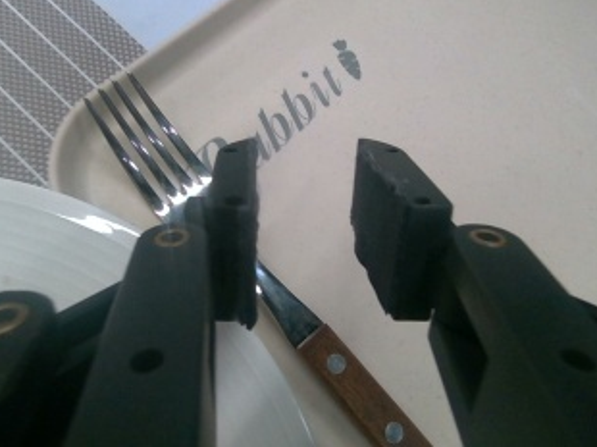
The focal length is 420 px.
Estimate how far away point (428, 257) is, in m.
0.083
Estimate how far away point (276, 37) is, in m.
0.176
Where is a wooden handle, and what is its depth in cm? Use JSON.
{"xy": [328, 357], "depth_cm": 13.0}
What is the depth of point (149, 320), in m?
0.059
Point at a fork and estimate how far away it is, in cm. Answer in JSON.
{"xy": [386, 422], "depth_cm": 12.7}
